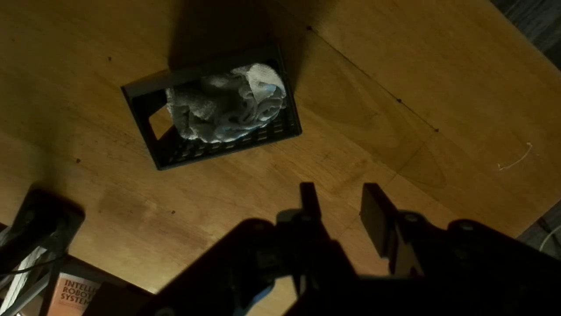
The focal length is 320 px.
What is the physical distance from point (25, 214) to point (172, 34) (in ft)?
1.039

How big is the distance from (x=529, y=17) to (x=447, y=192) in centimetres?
115.4

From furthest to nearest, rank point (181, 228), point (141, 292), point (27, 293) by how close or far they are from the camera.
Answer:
point (27, 293) → point (141, 292) → point (181, 228)

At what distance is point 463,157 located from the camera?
17.15 inches

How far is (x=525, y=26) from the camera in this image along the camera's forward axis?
120.4 centimetres

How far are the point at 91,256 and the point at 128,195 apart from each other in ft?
0.423

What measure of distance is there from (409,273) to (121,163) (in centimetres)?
41.5

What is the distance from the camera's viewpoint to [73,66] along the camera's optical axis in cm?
37.8

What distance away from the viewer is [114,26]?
1.185 feet

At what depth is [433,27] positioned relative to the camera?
0.369 m

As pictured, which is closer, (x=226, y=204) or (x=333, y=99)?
(x=333, y=99)

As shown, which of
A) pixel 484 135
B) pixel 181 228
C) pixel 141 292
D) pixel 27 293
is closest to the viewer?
pixel 484 135

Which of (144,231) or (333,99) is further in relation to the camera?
(144,231)

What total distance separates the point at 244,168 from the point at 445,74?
0.278 meters

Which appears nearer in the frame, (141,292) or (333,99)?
(333,99)

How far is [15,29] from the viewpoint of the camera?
36.0 centimetres

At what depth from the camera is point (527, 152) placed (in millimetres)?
433

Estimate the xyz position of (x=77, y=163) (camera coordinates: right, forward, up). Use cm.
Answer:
(-27.1, 42.9, -0.5)

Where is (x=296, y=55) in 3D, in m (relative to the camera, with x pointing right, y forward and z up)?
(0.018, 0.379, 0.123)

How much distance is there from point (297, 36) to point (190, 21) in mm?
122

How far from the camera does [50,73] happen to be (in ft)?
1.247

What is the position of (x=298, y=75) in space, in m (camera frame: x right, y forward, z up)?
(0.021, 0.388, 0.102)

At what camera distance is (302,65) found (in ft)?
1.258
